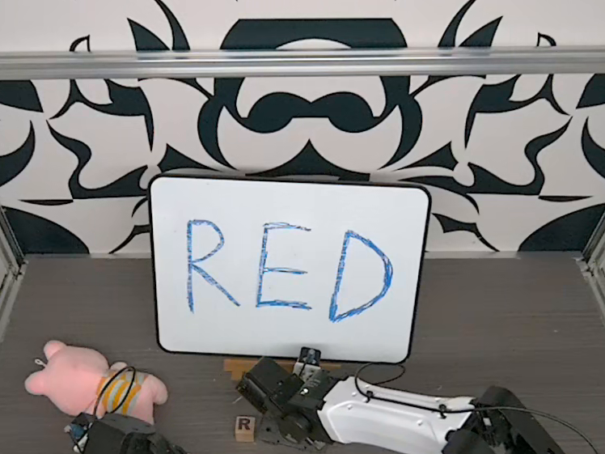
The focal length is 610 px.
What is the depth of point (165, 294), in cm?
97.5
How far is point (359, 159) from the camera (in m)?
1.108
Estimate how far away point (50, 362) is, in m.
0.985
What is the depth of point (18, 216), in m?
1.194
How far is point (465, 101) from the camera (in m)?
1.027
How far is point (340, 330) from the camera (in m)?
0.985
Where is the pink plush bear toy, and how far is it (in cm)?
(73, 375), 95.7 cm
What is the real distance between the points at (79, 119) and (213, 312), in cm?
40.3
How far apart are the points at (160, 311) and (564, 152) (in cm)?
76.5
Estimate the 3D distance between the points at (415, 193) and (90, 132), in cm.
56.4
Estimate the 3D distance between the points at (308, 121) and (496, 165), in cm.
35.8
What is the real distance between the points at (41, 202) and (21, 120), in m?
0.173
